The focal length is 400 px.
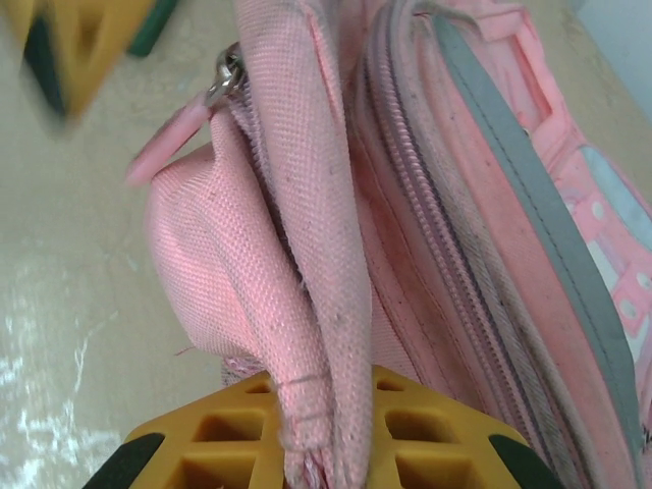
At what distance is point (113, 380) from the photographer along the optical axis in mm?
269

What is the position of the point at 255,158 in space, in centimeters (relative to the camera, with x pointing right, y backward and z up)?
(-1.3, -7.7, 1.6)

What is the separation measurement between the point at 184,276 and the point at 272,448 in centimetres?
3.7

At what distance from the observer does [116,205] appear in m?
0.31

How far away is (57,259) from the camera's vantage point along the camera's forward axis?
0.29 m

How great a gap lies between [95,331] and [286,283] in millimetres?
267

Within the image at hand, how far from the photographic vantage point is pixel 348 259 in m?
0.06

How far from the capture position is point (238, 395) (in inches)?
2.98

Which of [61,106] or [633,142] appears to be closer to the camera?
[61,106]

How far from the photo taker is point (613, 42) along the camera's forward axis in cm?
52.3

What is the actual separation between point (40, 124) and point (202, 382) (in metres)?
0.25

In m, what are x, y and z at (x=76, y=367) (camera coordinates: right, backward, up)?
(-0.166, -0.268, -0.084)

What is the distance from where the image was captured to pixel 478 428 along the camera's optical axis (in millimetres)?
64

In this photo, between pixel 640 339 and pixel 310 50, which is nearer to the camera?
pixel 310 50

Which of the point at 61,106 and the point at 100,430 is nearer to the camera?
the point at 61,106

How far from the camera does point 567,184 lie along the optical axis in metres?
0.29
